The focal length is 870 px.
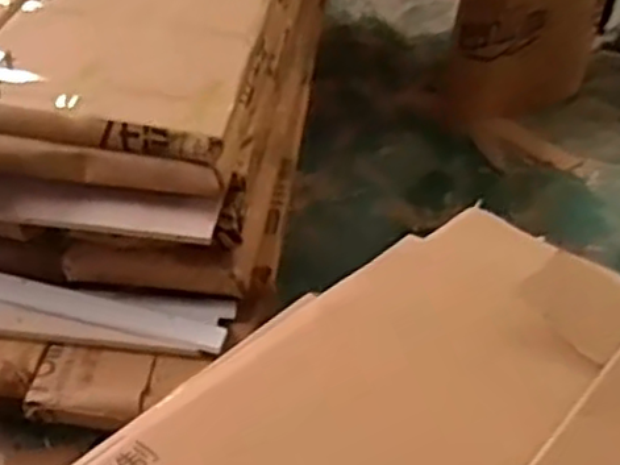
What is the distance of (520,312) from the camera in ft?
3.569

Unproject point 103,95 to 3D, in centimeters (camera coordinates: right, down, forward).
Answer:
(-46.6, -30.7, 198.0)

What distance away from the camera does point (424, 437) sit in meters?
0.944

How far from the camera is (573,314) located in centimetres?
106.6

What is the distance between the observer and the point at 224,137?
186.8 cm

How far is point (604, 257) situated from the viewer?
9.267 feet

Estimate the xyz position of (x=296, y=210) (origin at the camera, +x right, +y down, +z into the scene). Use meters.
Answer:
(-0.044, -0.073, 2.919)

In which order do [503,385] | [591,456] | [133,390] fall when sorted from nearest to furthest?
1. [591,456]
2. [503,385]
3. [133,390]

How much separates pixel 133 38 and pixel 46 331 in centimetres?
75.4

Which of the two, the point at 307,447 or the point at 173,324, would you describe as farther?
the point at 173,324

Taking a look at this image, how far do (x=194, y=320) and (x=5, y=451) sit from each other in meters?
0.530

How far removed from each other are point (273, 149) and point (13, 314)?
82.0 cm

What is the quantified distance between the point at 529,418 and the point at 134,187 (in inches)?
43.44

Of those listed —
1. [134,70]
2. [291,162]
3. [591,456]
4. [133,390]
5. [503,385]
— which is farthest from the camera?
[291,162]

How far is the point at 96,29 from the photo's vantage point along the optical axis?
85.98 inches

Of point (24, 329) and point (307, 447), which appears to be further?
point (24, 329)

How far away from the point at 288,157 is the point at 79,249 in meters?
0.730

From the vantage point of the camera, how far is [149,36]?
218.7 centimetres

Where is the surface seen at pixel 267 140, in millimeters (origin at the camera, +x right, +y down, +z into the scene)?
(-113, -243, 2341)

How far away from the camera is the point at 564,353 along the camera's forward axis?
1039 mm

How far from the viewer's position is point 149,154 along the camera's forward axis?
5.942ft

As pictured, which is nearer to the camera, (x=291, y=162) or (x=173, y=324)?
(x=173, y=324)

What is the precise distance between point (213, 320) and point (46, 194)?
459 millimetres
